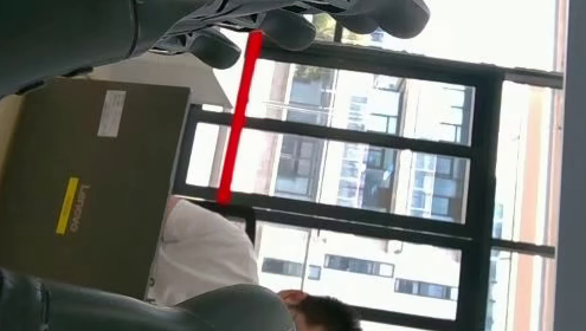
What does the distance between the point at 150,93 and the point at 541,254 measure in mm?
2650

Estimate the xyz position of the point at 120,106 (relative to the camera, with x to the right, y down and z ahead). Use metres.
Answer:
(-0.203, -0.069, 0.601)

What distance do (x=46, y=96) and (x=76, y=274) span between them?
0.722ft

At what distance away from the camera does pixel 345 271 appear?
2867 millimetres

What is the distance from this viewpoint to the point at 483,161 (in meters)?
2.827

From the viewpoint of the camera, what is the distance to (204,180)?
2.936 m

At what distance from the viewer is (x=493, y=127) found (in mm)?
2832

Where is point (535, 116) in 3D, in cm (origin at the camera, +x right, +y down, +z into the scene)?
(132.8, -26.9, 280.2)

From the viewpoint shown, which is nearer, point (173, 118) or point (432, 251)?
point (173, 118)

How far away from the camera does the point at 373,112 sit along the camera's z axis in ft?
9.727

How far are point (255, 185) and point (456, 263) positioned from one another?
3.941 ft

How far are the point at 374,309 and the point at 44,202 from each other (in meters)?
2.477

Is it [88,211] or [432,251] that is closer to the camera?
[88,211]

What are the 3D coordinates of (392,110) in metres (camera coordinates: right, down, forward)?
(0.570, -0.317, 2.949)

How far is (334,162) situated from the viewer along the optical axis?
116.52 inches

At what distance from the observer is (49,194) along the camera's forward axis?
581 millimetres

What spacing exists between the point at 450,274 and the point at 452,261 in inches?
2.80

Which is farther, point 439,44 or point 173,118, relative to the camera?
point 439,44

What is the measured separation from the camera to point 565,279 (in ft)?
7.613

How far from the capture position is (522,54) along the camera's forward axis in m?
2.833

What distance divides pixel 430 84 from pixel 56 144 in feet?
8.536
